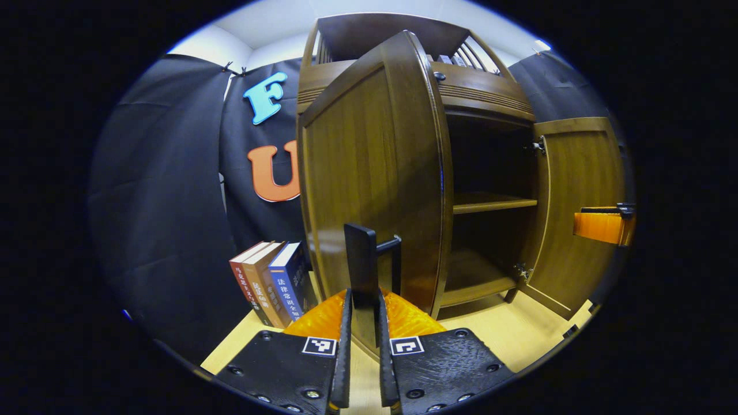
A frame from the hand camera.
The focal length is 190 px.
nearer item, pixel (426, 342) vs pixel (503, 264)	Pixel (426, 342)
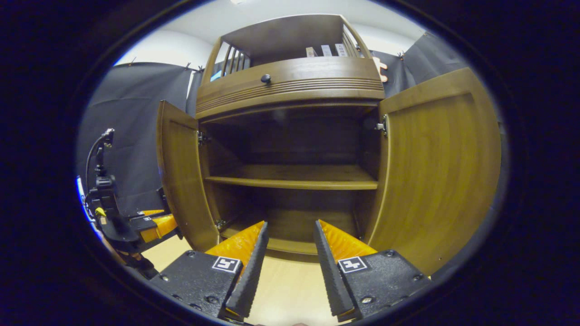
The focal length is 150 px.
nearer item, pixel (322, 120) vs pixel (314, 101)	Pixel (314, 101)
